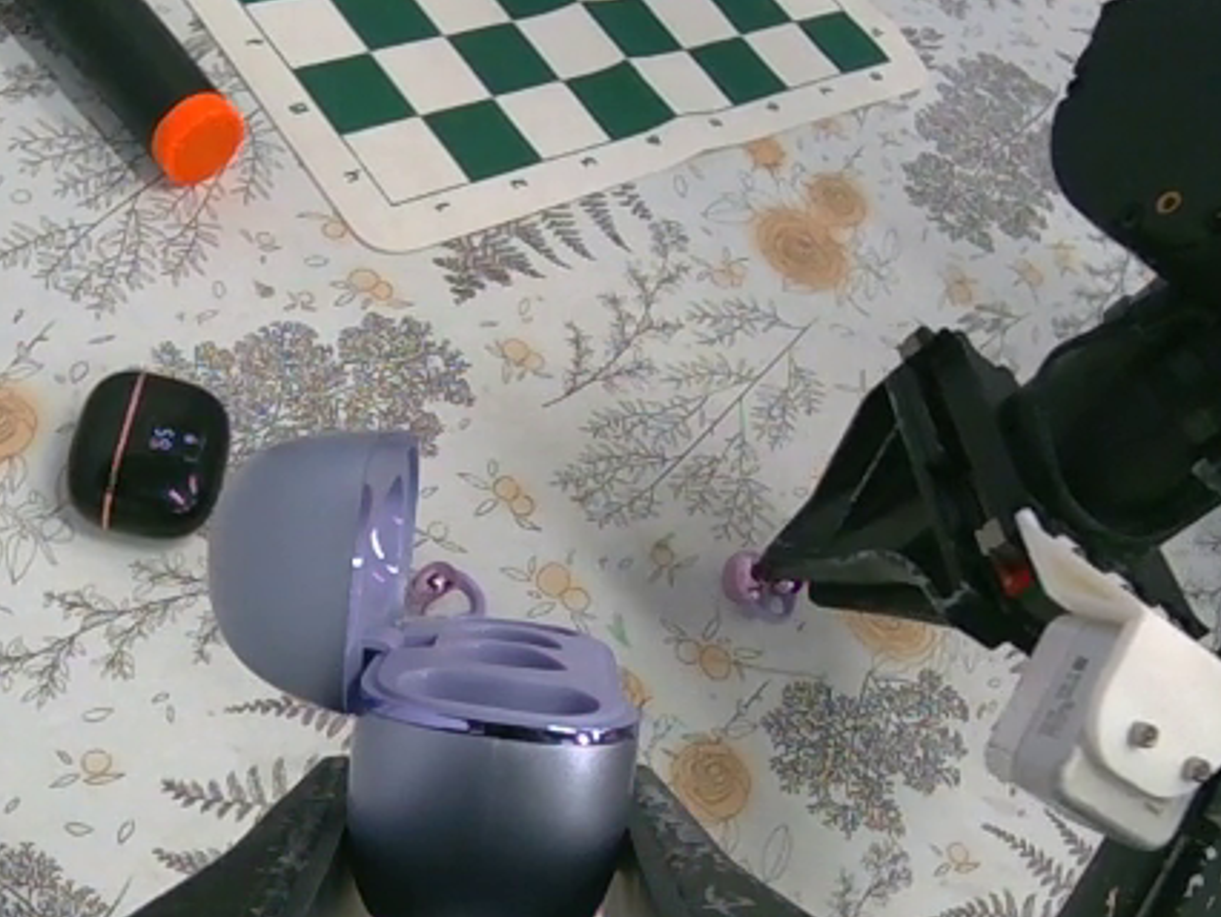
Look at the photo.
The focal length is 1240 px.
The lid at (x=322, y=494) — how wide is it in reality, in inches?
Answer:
0.7 inches
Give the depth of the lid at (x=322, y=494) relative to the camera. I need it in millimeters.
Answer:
110 millimeters
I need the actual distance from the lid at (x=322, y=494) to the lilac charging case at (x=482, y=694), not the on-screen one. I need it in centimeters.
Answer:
2.3 centimeters
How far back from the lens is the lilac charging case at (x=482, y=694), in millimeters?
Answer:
113 millimeters
